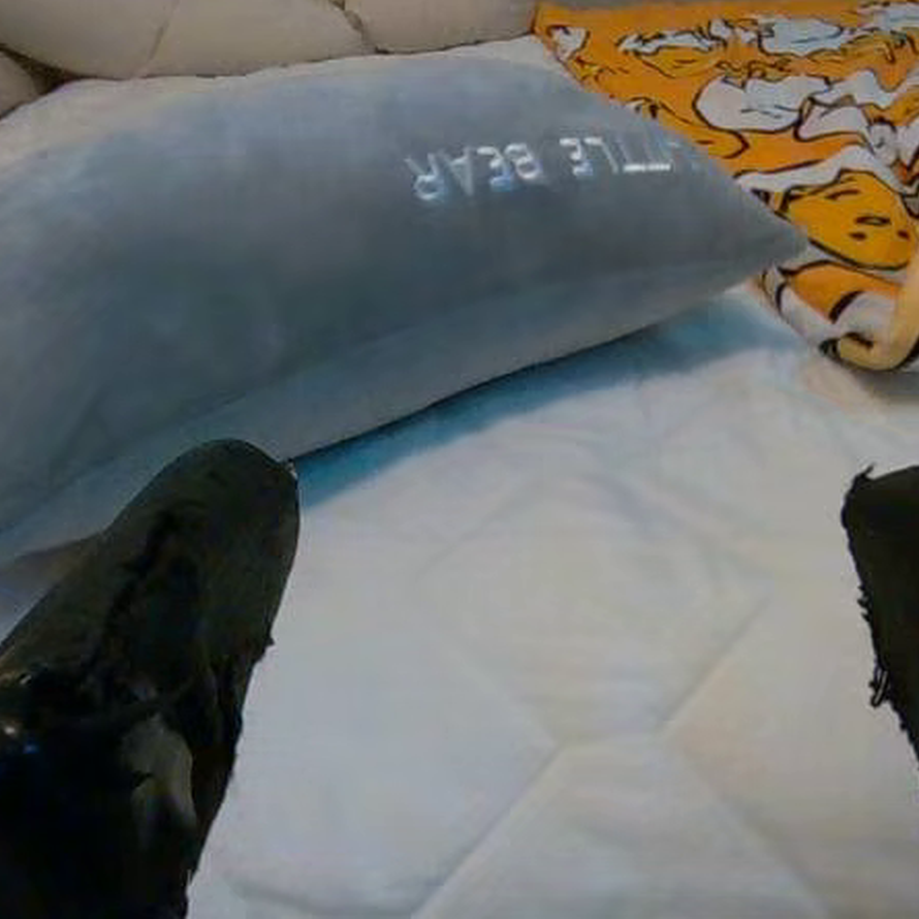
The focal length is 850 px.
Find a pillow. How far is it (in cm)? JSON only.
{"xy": [277, 267], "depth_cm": 31.0}
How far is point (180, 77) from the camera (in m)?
1.072
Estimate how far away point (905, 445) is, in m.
0.366
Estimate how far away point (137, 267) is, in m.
0.294
